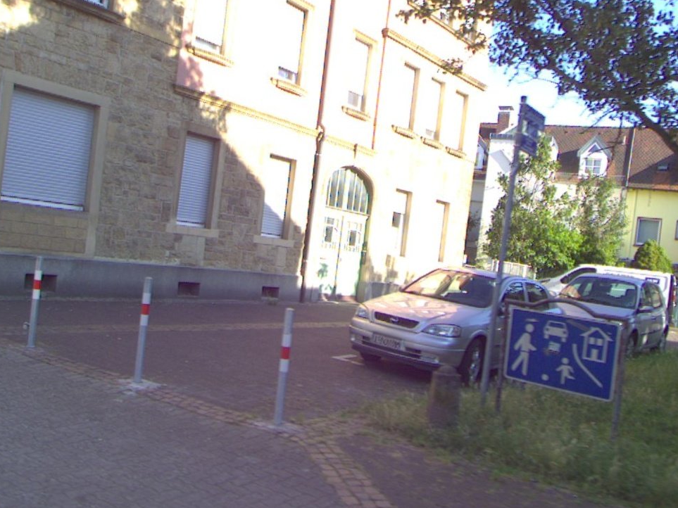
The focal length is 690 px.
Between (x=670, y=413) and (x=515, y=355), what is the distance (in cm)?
375

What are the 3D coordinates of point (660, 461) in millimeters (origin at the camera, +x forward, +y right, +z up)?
(6422, 2923, -1829)

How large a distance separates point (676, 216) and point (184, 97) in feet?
96.8

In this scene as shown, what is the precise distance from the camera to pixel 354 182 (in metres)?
18.4

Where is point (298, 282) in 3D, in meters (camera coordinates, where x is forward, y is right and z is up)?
(16.62, -0.99, -0.66)

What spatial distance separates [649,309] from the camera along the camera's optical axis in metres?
14.0

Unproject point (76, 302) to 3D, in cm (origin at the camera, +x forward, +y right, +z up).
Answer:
(1197, -461, -81)

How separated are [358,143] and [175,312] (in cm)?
785

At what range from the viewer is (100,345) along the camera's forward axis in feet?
28.1

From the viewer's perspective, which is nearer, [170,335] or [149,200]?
[170,335]

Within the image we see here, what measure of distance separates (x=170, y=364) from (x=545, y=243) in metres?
21.0

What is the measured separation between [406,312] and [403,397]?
130 centimetres

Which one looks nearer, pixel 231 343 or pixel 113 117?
pixel 231 343

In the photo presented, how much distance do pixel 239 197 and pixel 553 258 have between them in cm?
1677

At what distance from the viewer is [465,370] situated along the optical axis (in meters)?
8.54

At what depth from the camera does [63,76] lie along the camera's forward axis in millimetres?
11481

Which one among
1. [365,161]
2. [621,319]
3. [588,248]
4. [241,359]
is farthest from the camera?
[588,248]

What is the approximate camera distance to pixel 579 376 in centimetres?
609

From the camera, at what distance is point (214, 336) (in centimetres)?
1034

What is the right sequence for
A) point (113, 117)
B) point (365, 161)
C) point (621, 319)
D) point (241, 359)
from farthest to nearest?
point (365, 161)
point (621, 319)
point (113, 117)
point (241, 359)

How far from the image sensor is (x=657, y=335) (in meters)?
14.9

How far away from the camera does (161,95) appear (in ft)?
42.9
